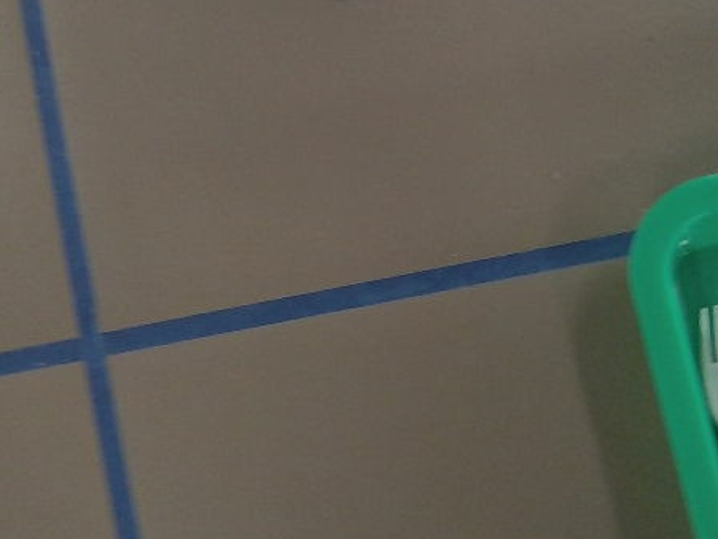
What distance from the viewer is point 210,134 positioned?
1.137ft

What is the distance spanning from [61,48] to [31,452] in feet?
0.640

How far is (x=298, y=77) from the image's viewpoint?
0.342 meters

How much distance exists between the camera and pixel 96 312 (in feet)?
1.150

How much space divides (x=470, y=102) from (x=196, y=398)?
0.184 meters

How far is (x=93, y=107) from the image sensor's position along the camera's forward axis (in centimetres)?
35.5

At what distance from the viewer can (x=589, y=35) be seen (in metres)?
0.324

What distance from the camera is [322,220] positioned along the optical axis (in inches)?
13.30

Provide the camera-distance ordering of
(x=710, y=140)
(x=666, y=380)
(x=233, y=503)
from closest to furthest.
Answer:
(x=666, y=380)
(x=710, y=140)
(x=233, y=503)

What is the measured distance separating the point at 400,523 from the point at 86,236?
196 mm

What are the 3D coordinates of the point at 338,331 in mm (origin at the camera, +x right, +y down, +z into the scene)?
(-9, 28, 335)

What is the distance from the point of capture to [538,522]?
1.052ft

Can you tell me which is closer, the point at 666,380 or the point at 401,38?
the point at 666,380

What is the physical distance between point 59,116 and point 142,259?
8.3 cm

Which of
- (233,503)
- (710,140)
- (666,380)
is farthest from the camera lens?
(233,503)

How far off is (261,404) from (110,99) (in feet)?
0.535

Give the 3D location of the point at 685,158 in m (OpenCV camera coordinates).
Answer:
(0.140, -0.048, 0.317)

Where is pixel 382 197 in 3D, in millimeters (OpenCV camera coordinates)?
(11, -33, 334)

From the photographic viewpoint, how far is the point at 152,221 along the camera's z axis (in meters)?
0.349

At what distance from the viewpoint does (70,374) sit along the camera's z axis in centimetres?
35.1

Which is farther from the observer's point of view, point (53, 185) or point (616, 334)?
point (53, 185)
